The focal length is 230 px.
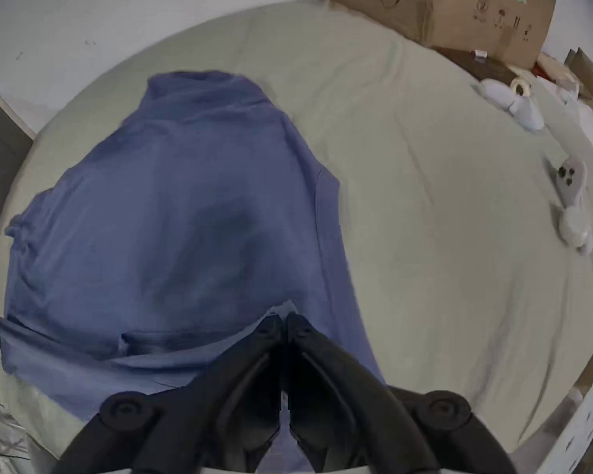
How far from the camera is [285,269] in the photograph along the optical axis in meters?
0.161

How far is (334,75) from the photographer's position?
249 mm

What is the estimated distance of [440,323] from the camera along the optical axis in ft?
0.443

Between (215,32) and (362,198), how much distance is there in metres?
0.608

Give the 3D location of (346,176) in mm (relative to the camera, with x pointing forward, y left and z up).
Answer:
(186, -43, 52)

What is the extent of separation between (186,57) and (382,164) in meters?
0.475

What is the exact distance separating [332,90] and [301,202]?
16.3cm

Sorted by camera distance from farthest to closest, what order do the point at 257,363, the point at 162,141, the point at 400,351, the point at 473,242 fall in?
the point at 162,141
the point at 473,242
the point at 400,351
the point at 257,363

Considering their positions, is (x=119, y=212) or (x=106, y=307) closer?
(x=106, y=307)

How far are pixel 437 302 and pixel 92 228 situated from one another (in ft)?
1.179

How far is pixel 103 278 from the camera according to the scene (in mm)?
174

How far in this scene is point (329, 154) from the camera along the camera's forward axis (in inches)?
7.74

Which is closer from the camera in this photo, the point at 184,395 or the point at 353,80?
the point at 184,395

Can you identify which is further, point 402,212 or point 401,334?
point 402,212

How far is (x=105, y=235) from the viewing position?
193 mm

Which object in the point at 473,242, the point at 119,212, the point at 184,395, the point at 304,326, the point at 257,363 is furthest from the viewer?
the point at 119,212

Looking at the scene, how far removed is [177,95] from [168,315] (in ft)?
0.936

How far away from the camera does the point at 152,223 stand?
7.43 inches

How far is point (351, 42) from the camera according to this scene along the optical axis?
29.5 cm

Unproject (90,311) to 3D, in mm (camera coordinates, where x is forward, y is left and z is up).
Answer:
(161, 212, -82)

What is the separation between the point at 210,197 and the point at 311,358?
0.164 metres

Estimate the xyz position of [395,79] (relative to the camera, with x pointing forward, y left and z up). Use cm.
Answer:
(23.9, -13.9, 21.1)

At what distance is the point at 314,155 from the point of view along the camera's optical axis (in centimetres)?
19.8
